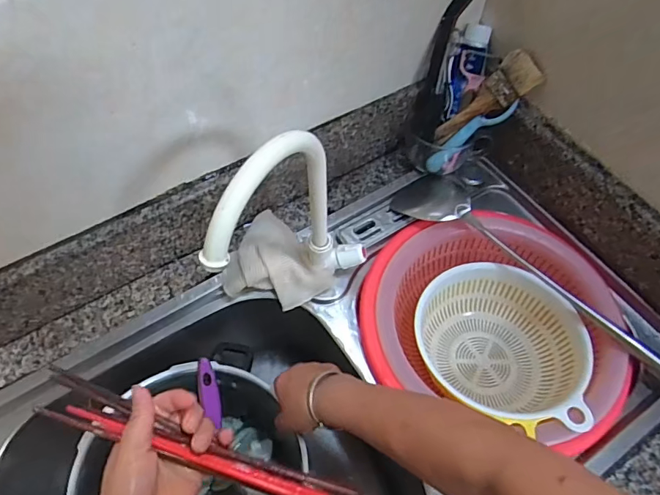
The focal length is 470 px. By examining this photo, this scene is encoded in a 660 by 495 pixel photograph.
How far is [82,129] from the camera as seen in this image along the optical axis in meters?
0.437

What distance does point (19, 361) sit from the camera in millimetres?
563

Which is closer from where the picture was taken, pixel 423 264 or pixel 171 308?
pixel 171 308

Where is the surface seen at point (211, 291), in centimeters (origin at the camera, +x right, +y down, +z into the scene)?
(-15.1, 5.5, 59.8)

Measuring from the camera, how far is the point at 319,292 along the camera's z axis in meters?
0.609

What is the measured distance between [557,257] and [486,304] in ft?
0.371

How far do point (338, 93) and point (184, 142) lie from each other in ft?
0.687

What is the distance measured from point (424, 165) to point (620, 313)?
32.3cm

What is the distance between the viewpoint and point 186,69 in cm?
45.5

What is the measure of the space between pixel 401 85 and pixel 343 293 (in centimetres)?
30.2

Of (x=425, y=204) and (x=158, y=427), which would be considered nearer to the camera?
(x=158, y=427)

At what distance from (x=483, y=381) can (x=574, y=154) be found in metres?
0.319

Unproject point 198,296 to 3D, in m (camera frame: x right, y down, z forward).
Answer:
(-0.166, 0.063, 0.596)

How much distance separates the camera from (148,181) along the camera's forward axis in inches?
20.99

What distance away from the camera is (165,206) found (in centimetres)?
56.1

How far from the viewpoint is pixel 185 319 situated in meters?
0.599

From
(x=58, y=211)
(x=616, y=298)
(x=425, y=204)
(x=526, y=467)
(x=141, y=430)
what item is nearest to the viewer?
(x=526, y=467)

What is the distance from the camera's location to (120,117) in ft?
1.484

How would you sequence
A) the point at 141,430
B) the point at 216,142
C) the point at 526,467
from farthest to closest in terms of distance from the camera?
the point at 216,142 > the point at 141,430 > the point at 526,467

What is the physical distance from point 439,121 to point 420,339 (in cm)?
31.8

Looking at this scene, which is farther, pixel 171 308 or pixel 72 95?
pixel 171 308

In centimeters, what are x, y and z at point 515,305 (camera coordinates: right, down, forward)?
(26.0, 8.2, 66.9)

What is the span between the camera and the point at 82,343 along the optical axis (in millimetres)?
572
